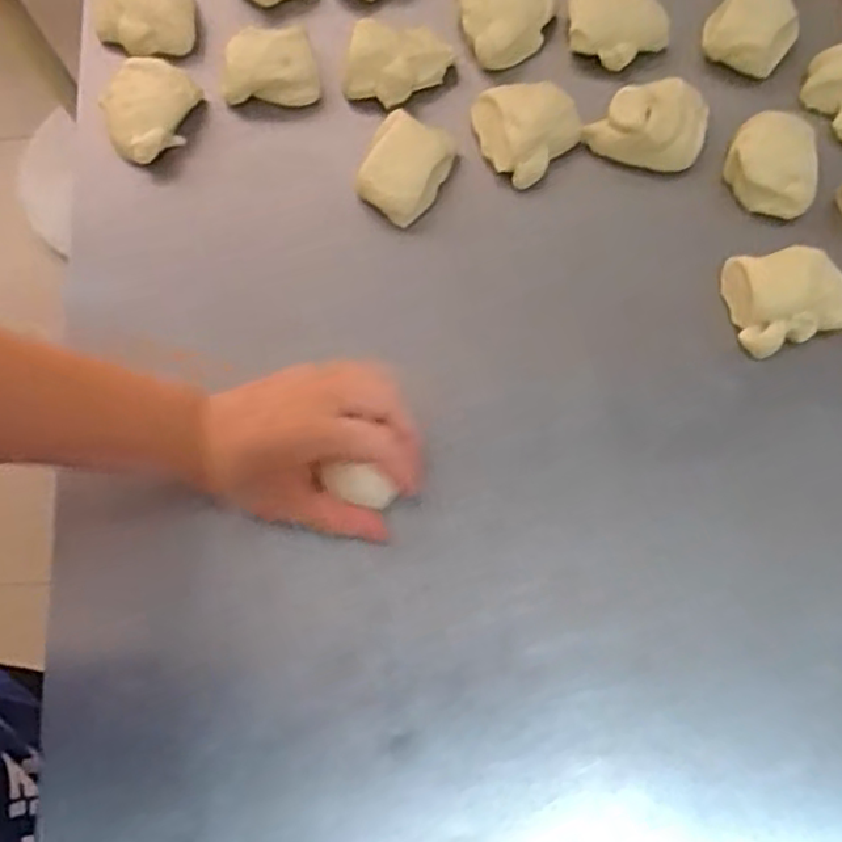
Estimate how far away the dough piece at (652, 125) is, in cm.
55.1
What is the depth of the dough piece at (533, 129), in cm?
55.9
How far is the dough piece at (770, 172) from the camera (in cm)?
53.7
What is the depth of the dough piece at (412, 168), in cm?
55.7
